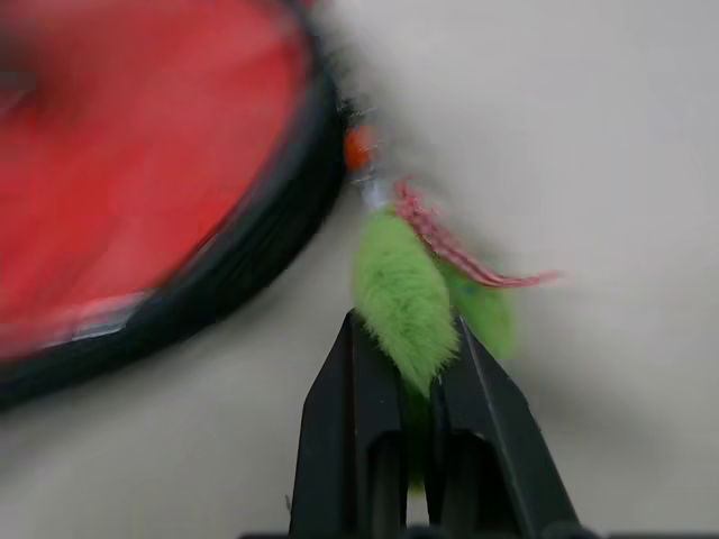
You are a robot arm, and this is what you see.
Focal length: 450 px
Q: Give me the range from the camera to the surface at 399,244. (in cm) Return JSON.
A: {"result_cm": 8.1}
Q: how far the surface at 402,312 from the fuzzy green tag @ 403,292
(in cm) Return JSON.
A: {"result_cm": 0.4}
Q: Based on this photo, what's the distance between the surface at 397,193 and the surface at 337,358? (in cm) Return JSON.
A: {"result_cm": 4.9}
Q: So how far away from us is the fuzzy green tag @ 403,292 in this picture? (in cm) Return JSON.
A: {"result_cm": 7.4}
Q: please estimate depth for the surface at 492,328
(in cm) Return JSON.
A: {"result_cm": 9.5}
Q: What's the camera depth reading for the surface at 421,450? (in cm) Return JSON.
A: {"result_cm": 6.6}
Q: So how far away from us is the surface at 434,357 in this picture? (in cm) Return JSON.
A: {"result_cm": 6.7}
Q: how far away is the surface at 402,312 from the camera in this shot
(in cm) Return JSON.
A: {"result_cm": 7.2}
